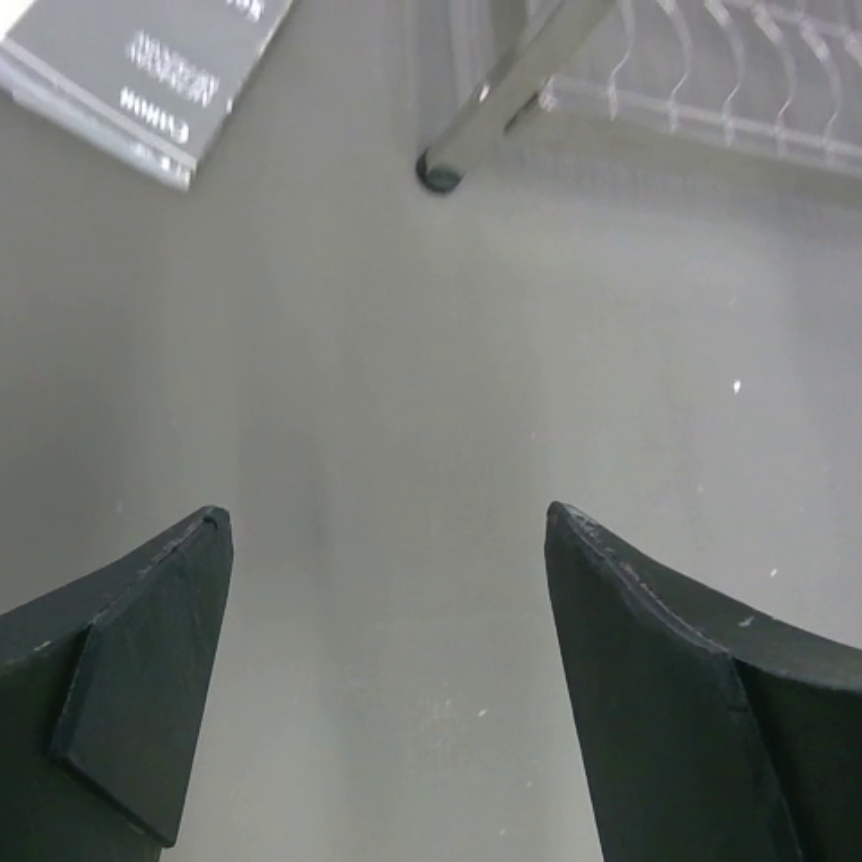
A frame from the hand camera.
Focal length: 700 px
1. How far ahead along the tool axis is the rack leg at <561, 27> from the TCP?
1: 19.7 cm 2: 37.1 cm 3: 10.5 cm
1
2. How should I move, left or right, to get my gripper in line with the rack leg at <561, 27>?
1: left 2: right
2
3. How much does the wrist need to advance for the fingertips to be even with the dish rack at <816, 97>?
1: 12.9 cm 2: 20.7 cm 3: 33.1 cm 4: 8.1 cm
3
